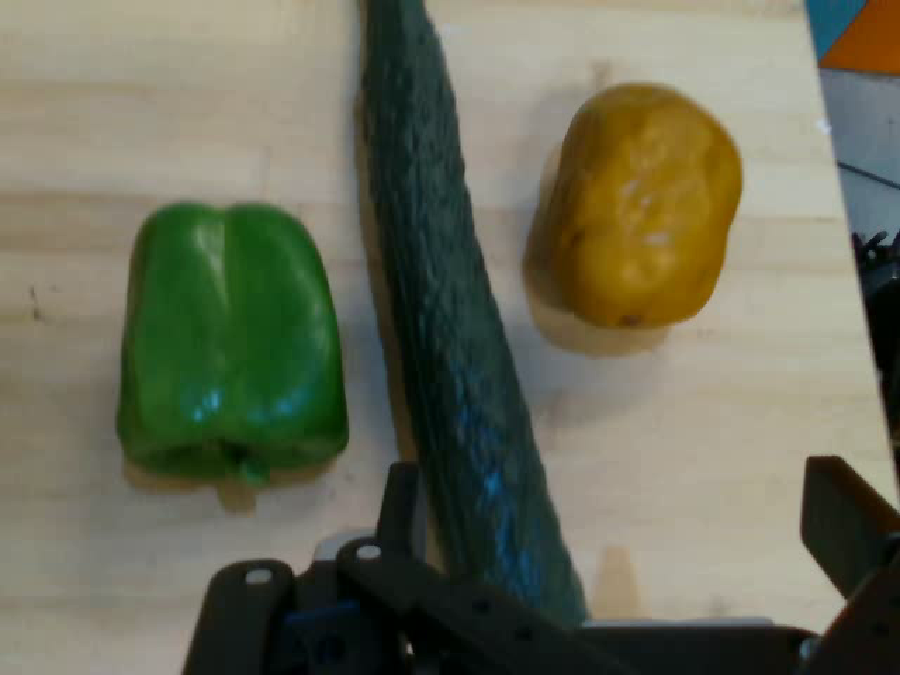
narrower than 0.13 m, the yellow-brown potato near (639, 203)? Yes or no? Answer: yes
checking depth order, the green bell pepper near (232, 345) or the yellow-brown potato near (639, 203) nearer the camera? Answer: the green bell pepper
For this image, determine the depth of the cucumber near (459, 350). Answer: 0.263 m
